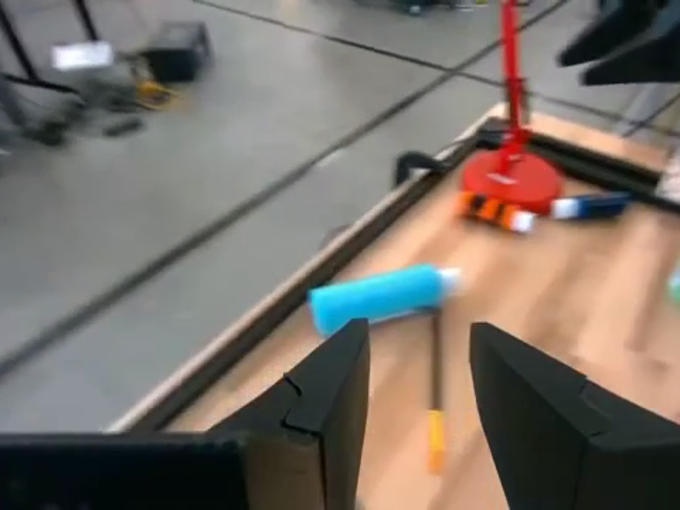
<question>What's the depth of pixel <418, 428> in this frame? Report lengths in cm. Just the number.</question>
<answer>41.4</answer>
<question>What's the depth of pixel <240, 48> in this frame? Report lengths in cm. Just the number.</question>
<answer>334.6</answer>
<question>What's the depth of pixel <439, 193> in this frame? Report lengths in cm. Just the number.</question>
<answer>67.1</answer>
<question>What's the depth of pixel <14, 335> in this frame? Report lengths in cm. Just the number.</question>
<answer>159.4</answer>
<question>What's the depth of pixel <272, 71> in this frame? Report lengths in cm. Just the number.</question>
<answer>306.2</answer>
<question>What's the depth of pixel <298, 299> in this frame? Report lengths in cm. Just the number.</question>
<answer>52.2</answer>
